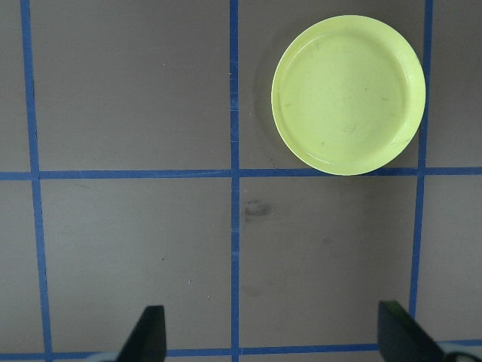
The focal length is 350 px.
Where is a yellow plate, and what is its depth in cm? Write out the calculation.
Position in the image: (349, 88)
Edge pixels: (271, 95), (425, 95)
Span in pixels = 425 − 271 = 154 px
True span ≈ 18.5 cm
Depth = focal length × true span ÷ span in pixels = 350 × 18.5 ÷ 154 = 42.0 cm
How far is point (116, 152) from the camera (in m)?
0.42
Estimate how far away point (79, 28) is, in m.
0.41
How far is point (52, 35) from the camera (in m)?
0.41
